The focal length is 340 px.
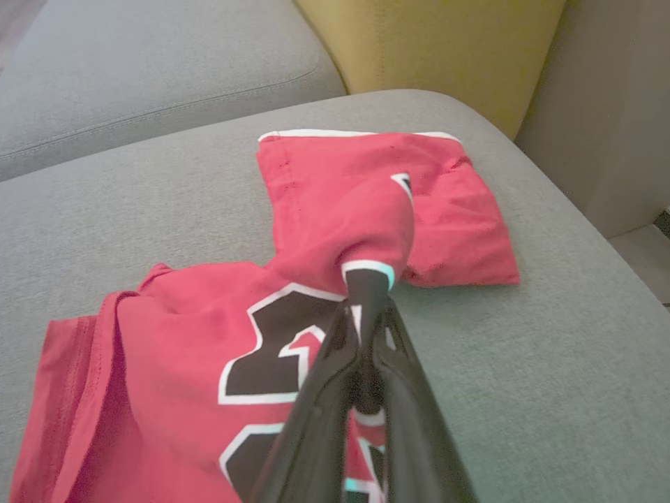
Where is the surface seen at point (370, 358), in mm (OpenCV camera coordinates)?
(8, 25, 78)

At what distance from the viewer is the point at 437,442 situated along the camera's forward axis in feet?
0.183

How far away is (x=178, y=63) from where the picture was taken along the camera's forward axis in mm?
523

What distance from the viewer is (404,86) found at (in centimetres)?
50.3

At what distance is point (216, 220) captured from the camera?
27.7 centimetres

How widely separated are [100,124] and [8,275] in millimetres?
305

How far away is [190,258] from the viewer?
254mm

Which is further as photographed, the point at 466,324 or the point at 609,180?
the point at 609,180

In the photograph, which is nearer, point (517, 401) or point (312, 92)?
point (517, 401)

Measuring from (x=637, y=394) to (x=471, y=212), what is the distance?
0.476ft

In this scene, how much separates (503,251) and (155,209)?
265 millimetres

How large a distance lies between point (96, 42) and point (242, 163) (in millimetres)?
458

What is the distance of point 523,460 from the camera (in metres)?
0.164

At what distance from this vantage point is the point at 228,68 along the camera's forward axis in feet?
1.691

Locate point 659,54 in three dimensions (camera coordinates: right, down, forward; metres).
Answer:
(0.402, -0.246, 0.398)

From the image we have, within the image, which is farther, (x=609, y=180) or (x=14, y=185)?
(x=609, y=180)

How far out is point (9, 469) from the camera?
0.178 m

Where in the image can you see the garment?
(153, 348)
